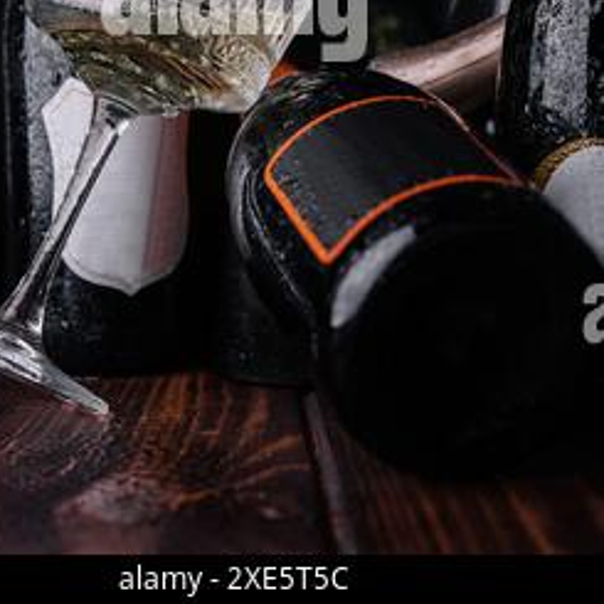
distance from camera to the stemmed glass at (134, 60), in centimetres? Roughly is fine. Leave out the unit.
74

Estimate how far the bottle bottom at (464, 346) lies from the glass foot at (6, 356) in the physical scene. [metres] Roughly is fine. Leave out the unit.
0.18

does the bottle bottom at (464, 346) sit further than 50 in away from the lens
No.

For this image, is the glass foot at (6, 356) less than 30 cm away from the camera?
No.

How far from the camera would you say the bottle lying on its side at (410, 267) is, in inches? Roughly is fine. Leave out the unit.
25

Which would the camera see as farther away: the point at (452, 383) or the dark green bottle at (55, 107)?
dark green bottle at (55, 107)

